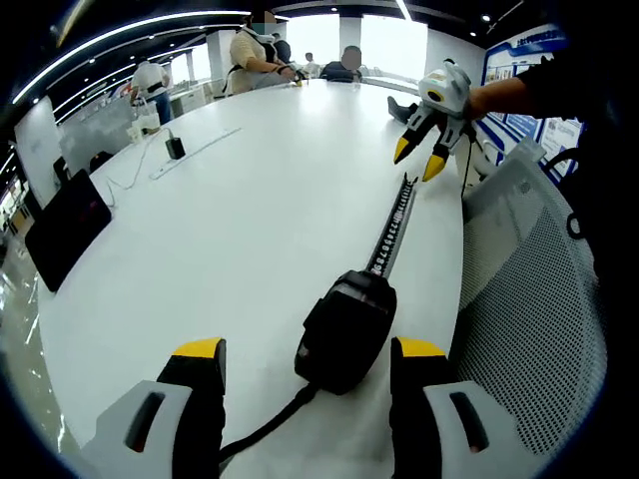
- which is nearer, the case at column 344, row 330 or pixel column 240, row 231
- The case at column 344, row 330
- Is pixel column 474, row 252 set back farther from the camera than pixel column 365, row 119?
- Nope
- What depth would a depth sensor at the camera report for pixel column 335, row 419?
- 13.0cm
- How far does the camera sit from pixel column 372, row 372?
- 15.8cm
- Estimate the distance that separates pixel column 474, row 252 and the case at column 344, row 330.
- 27.7cm
- Work out how far pixel column 258, row 311 is from the camera's viewpoint.
- 19.6cm
- Given 50cm, is pixel column 188, row 243 nearer the camera than that?
- Yep
- What's the spatial distance between pixel column 240, row 231 and pixel column 372, row 372?
- 22.6cm
